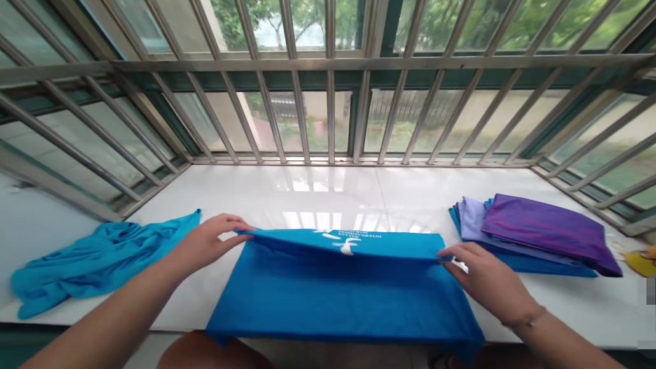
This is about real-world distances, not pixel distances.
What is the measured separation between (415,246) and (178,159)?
1008 mm

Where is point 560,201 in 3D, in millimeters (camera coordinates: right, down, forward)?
(795, 81, 661)

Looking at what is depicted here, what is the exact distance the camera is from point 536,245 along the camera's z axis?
1.334 feet

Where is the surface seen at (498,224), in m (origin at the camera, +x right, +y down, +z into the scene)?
(0.387, 0.122, 0.435)

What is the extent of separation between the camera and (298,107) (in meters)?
0.648

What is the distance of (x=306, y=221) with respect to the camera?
1259 mm

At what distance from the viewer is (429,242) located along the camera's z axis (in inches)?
18.43

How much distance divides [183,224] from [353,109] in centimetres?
72.4

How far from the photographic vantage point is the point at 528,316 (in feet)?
0.823

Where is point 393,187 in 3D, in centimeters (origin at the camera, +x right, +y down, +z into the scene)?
(29.8, 2.2, 89.6)

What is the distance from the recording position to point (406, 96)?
0.762 metres

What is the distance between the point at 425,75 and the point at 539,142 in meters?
0.593

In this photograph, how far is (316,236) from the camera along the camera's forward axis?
448 millimetres

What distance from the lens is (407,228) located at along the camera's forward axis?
3.435 ft

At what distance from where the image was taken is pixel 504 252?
457 millimetres

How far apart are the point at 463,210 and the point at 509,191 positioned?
1.665 ft
